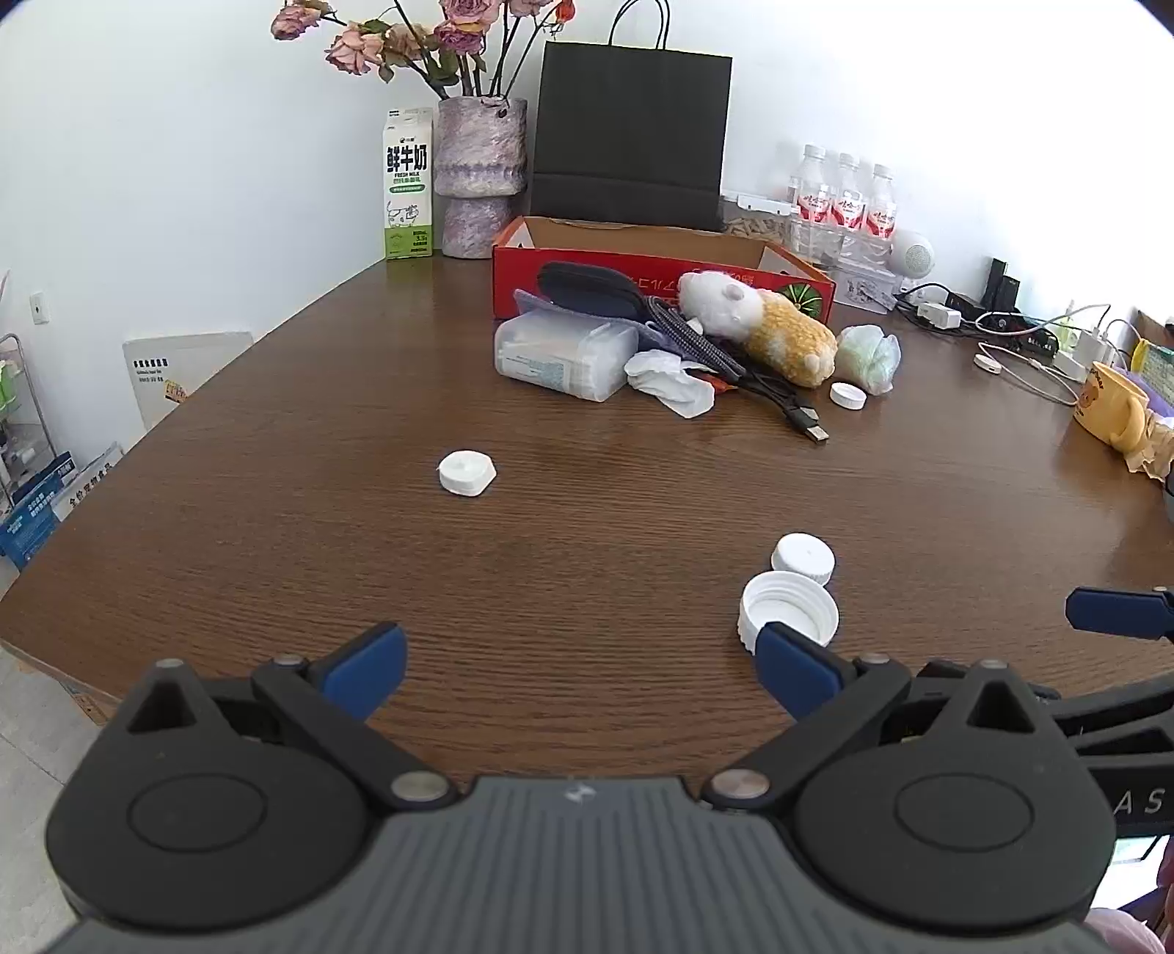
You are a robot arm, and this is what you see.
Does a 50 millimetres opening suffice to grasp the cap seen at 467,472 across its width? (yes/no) yes
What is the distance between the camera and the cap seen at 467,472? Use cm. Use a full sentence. The camera is separated from the cap seen at 467,472 by 28 centimetres.
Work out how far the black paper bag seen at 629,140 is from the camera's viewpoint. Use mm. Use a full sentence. The depth of the black paper bag seen at 629,140 is 618 millimetres.
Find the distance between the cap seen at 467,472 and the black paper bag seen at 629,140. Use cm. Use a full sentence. The estimated distance from the black paper bag seen at 629,140 to the cap seen at 467,472 is 58 centimetres.
